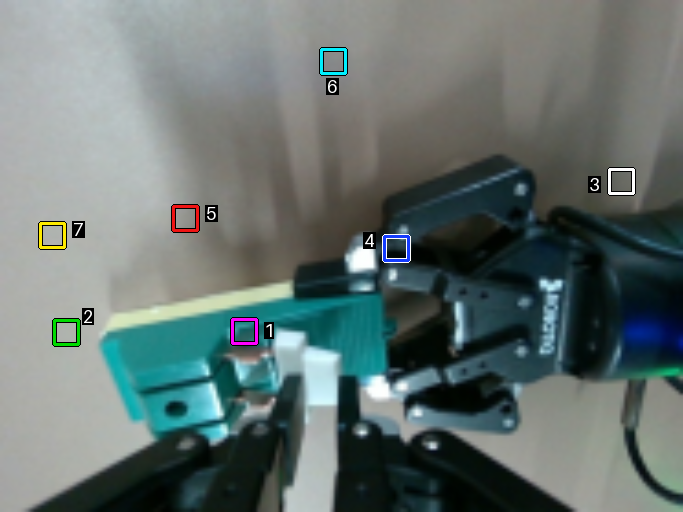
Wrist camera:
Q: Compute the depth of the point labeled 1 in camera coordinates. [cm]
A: Roughly 16.6 cm.
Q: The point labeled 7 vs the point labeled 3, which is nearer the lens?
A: The point labeled 7.
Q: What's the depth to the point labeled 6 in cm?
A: Roughly 16.2 cm.
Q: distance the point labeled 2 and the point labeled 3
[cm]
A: Roughly 27.9 cm.
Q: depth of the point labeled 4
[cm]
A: Roughly 16.9 cm.
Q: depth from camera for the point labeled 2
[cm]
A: Roughly 18.3 cm.
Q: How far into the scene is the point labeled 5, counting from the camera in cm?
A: Roughly 17.4 cm.
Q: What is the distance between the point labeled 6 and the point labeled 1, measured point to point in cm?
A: Roughly 11.3 cm.
